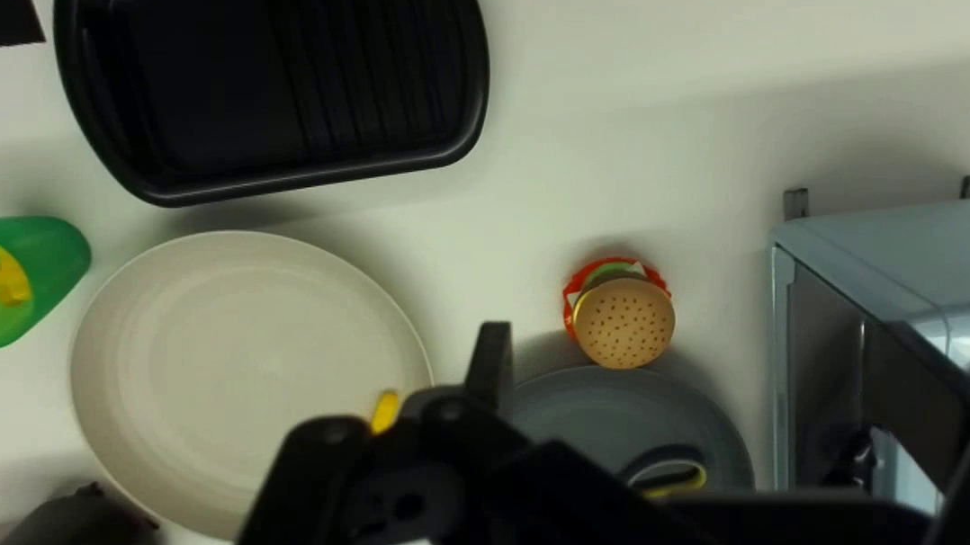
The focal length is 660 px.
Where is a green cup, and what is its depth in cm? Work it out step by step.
Pixel: (62, 263)
Endpoints: (35, 217), (35, 324)
Size in pixels = 324 - 217 = 107 px
Real size ~ 6.9 cm
Distance = focal length * real size / size in pixels = 660 * 6.9 / 107 = 42.6 cm
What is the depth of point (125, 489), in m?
0.488
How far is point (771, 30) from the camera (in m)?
0.445
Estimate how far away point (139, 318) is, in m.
0.470
